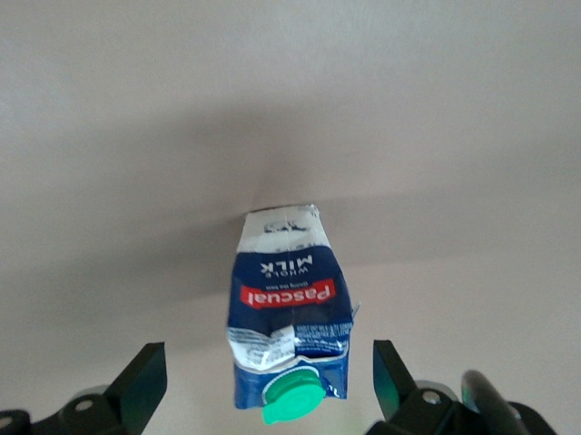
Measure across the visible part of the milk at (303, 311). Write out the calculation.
Real size ≈ 6.9 cm
Edge pixels: (226, 320), (351, 306)
Size in pixels = √((351 − 226)² + (320 − 306)²) = 126 px
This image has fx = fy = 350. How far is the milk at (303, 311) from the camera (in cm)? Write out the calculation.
Depth = focal length × real size ÷ size in pixels = 350 × 6.9 ÷ 126 = 19.2 cm
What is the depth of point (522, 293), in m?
0.406
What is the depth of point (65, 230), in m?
0.363
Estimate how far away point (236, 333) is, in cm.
17.9
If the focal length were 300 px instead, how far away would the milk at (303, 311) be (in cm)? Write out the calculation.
Depth = focal length × real size ÷ size in pixels = 300 × 6.9 ÷ 126 = 16.4 cm
